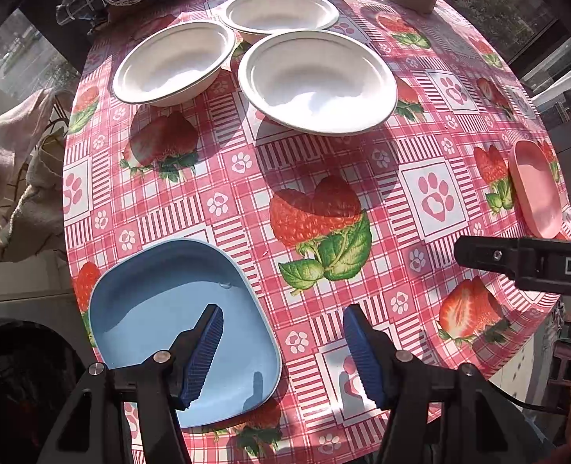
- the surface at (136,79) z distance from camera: 19.6 cm
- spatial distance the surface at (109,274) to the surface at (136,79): 22.0 cm
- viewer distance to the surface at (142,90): 21.2 cm
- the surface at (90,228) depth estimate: 19.3 cm
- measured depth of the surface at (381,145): 21.7 cm
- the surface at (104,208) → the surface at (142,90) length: 14.7 cm
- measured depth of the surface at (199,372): 7.6 cm
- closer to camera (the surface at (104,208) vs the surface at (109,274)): The surface at (109,274)
